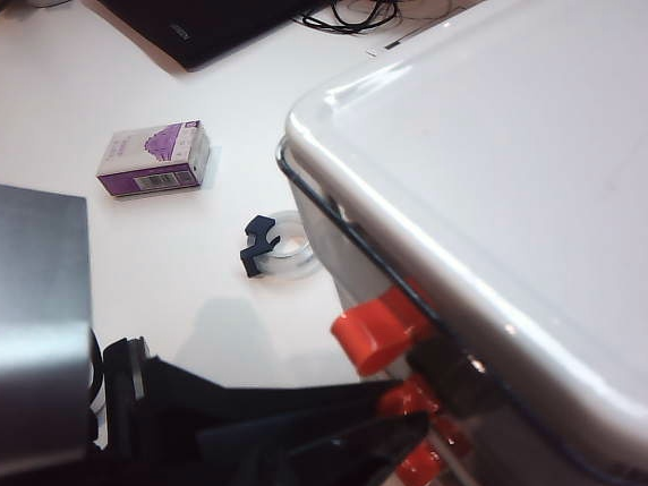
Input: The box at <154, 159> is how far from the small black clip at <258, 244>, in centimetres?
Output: 12.6
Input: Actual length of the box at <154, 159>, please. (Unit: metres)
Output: 0.083
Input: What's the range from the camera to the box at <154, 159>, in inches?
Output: 15.2
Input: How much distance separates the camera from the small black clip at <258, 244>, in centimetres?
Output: 32.1
